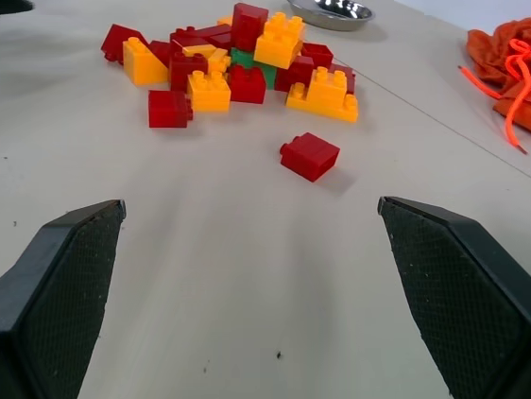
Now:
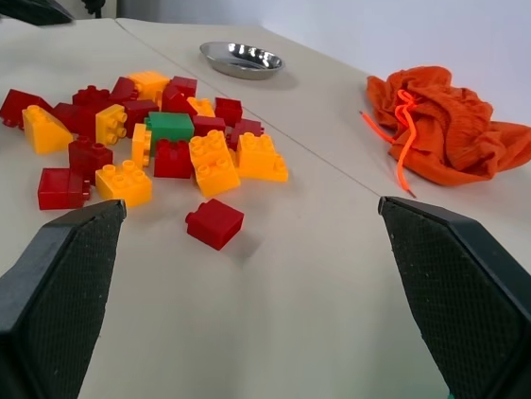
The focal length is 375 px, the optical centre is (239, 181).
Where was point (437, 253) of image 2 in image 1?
on the gripper
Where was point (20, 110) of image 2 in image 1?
[121, 42]
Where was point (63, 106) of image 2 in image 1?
[158, 43]
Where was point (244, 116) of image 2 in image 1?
[334, 62]
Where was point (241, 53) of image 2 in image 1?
[328, 4]
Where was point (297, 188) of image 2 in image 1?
[391, 134]
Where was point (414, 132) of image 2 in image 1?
[530, 84]
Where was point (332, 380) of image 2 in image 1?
hidden
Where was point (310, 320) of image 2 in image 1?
hidden
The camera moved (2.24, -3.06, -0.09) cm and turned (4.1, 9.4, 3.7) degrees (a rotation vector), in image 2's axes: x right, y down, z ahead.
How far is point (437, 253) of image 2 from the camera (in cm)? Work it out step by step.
Same point in image 1: it moves with the camera, so can't triangulate
Depth ≈ 7.6 cm
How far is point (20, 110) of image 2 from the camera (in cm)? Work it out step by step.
Same point in image 1: (121, 42)
Lens distortion: small
Without the rotation = (121, 42) rotated by (-4.1, -9.4, -3.7) degrees = (44, 73)
Shift in y = 73 − 110 = -37 px
Pixels from centre = 73 − 181 = -108 px
Depth = (focal length × move down − pixels from centre × move ahead) ÷ shift = (375 × (-3.06) − (-108) × (-0.09)) ÷ (-37) = (-1147.5 − 9.72) ÷ (-37) = -1157.22 ÷ (-37) = 31.3 cm
